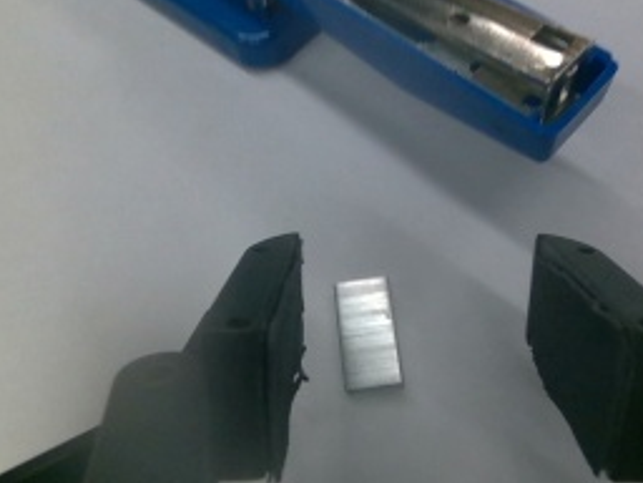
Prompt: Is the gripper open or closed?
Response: It is open.

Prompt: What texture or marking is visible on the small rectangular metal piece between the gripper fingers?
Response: Fine lines across its width

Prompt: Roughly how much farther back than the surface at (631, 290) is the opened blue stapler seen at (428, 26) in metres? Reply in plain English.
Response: The opened blue stapler seen at (428, 26) is farther by 0.041 m.

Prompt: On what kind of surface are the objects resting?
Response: The objects are resting on a plain, smooth, whitish surface.

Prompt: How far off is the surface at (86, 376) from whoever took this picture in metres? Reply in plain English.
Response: The camera is 0.137 m from the surface at (86, 376).

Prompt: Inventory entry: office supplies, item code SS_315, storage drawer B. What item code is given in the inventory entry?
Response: The item code given in the inventory entry is SS_315.

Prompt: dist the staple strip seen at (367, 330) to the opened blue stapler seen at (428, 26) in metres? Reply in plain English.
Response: Around 0.067 m.

